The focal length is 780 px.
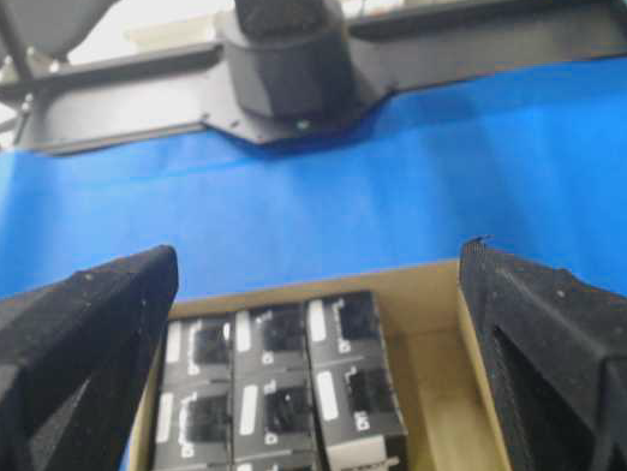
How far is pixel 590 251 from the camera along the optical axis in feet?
1.916

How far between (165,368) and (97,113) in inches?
17.04

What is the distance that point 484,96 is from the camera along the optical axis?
70.4 cm

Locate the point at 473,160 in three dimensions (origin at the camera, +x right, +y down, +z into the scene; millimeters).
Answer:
(136, -64, 665)

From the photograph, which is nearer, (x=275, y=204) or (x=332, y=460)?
(x=332, y=460)

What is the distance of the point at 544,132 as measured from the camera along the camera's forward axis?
666mm

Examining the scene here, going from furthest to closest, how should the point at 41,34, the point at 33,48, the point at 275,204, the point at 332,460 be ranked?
the point at 41,34 > the point at 33,48 > the point at 275,204 > the point at 332,460

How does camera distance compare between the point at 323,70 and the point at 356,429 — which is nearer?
the point at 356,429

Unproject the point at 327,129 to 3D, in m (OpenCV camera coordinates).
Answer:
(0.013, -0.097, 0.715)

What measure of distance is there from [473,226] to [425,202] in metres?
0.048

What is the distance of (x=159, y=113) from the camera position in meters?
0.824

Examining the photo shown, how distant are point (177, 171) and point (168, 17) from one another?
419 mm

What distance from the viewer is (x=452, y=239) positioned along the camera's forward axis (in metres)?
0.621

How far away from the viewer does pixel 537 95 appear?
69.3cm

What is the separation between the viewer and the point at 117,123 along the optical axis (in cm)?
82.6

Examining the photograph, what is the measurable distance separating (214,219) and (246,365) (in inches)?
8.58

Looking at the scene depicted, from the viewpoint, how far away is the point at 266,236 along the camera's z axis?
659 millimetres

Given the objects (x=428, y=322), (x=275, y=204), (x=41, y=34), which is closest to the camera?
(x=428, y=322)

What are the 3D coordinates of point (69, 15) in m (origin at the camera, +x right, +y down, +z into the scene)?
(-0.509, -0.459, 1.622)

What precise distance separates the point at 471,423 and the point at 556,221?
0.617 ft

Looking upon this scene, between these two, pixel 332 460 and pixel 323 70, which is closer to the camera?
pixel 332 460

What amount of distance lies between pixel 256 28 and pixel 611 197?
0.339 m

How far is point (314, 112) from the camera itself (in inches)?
28.90
